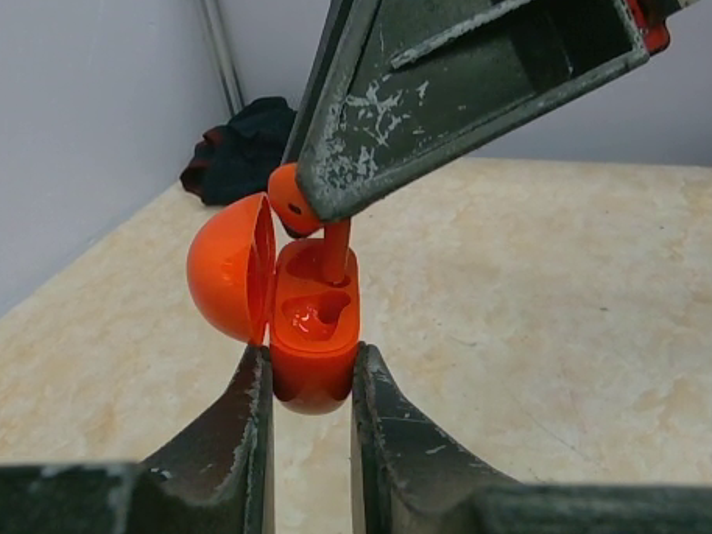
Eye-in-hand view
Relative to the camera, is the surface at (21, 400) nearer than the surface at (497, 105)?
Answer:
No.
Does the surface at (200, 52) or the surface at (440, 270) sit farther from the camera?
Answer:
That's the surface at (200, 52).
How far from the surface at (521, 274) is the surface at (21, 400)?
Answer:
Approximately 491 mm.
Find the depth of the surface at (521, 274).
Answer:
That's 598 mm.
